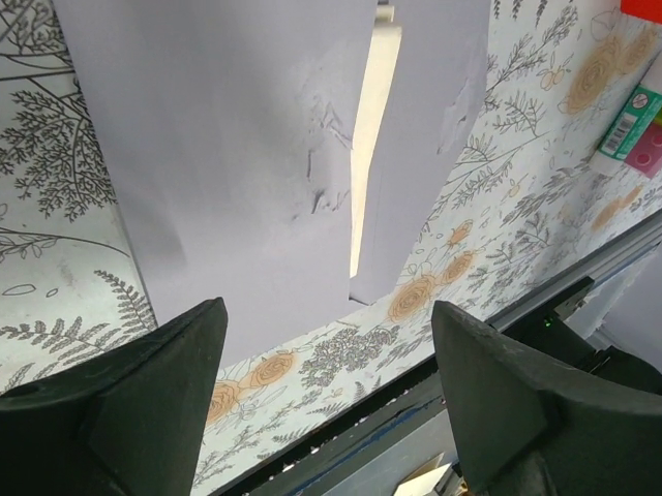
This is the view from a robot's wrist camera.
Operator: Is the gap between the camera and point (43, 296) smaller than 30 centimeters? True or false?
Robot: True.
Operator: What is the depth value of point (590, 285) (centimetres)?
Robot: 53.3 centimeters.
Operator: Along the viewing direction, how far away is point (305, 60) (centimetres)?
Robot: 14.6 centimeters.
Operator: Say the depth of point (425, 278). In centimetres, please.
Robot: 29.6 centimeters.
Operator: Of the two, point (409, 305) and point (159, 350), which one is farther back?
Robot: Point (409, 305).
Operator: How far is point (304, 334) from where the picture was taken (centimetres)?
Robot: 25.3 centimeters.
